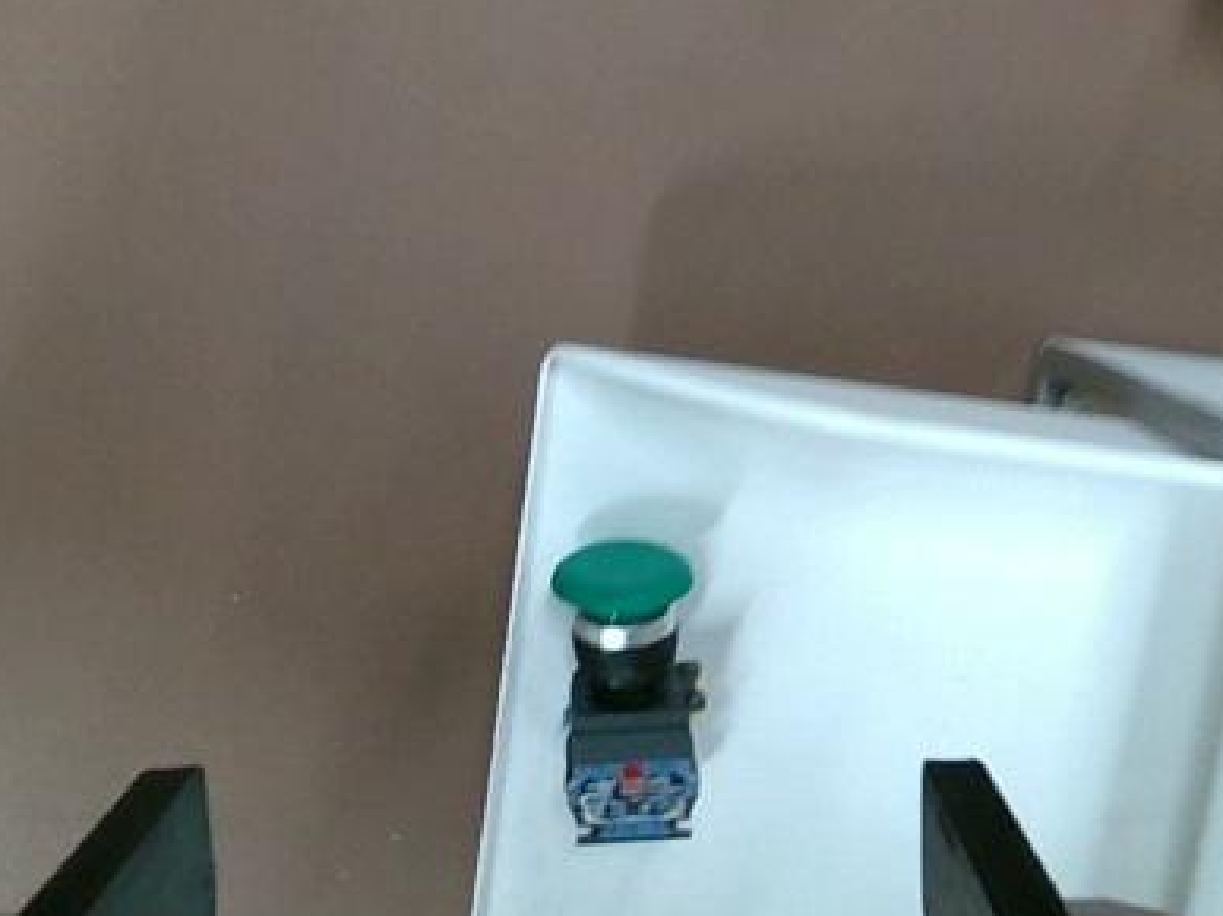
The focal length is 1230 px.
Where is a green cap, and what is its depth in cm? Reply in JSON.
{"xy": [620, 582], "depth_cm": 32.3}
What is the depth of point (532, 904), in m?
0.359
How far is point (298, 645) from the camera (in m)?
0.437
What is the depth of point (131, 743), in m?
0.441
